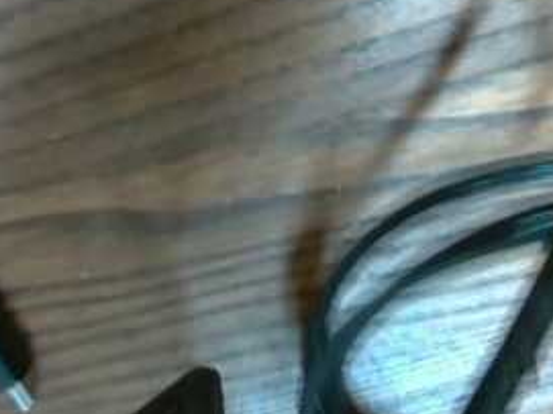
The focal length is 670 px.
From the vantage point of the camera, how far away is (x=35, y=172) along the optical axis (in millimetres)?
150

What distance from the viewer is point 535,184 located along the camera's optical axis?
149 millimetres

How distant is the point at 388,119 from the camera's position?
14.5 centimetres

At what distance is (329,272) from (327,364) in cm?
2.4

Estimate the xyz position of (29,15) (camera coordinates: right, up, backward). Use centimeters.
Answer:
(-4.7, 3.8, -13.9)

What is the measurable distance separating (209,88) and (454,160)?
0.056 m

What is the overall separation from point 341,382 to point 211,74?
81 millimetres

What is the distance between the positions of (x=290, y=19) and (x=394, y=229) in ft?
0.173

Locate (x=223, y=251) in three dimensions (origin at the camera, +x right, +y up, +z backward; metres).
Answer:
(-0.011, -0.010, -0.156)

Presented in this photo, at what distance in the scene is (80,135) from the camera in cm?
14.7

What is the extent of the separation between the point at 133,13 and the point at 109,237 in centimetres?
4.9

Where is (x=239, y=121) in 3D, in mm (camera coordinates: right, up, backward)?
(-7, 18, -145)

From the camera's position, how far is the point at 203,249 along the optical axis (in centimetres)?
15.6

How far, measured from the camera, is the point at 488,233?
0.153m

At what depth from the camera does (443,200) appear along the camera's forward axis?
15.1 cm

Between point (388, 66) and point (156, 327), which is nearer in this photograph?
point (388, 66)

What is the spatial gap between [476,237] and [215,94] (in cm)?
6.8

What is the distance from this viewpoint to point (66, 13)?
139 mm

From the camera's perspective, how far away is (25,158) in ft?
0.489
